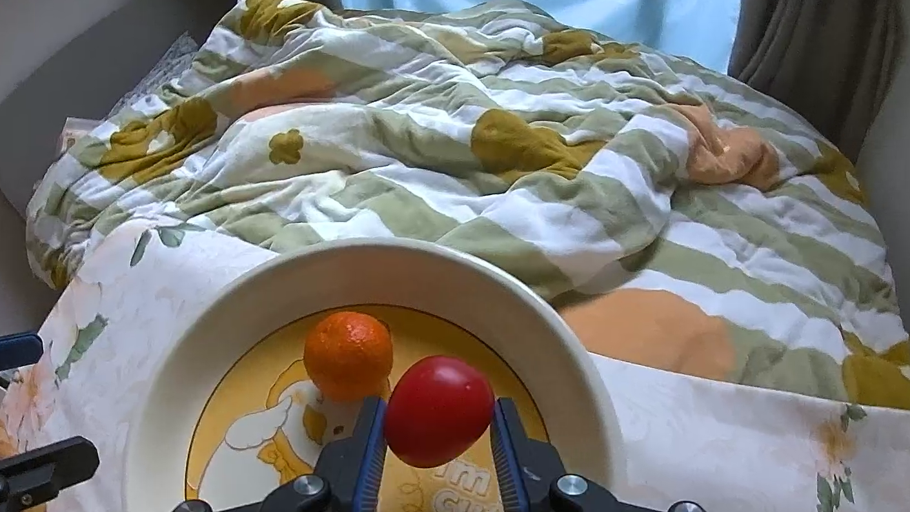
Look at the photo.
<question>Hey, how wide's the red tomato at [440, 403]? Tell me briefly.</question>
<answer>The red tomato at [440, 403] is roughly 2.8cm across.</answer>
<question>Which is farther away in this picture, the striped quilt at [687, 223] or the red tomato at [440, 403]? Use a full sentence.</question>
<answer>For the striped quilt at [687, 223] versus the red tomato at [440, 403], the deeper object is the striped quilt.</answer>
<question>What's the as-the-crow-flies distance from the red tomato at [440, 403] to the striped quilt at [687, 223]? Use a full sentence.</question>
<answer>The distance separating the red tomato at [440, 403] and the striped quilt at [687, 223] is roughly 50.2cm.</answer>
